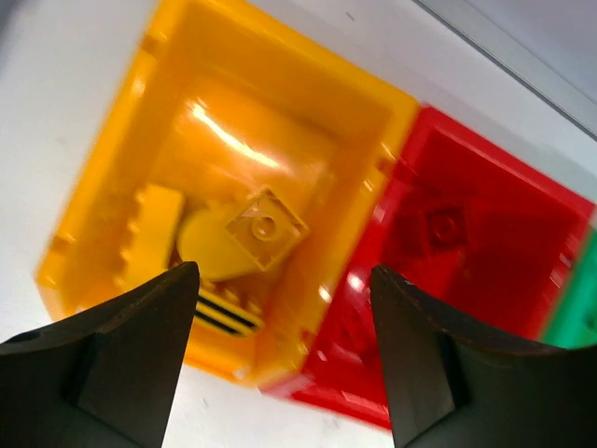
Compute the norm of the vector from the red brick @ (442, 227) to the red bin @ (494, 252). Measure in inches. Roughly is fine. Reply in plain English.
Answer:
It's about 2 in.
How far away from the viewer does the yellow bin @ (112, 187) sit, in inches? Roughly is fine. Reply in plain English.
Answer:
About 6 in from the camera.
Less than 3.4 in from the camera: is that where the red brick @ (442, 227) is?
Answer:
Nope
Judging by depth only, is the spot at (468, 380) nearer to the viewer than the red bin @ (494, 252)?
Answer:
Yep
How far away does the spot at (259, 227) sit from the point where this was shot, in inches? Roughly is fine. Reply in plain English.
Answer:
Depth: 8 in.
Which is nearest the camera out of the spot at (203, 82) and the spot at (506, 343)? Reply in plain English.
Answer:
I'd say the spot at (506, 343).
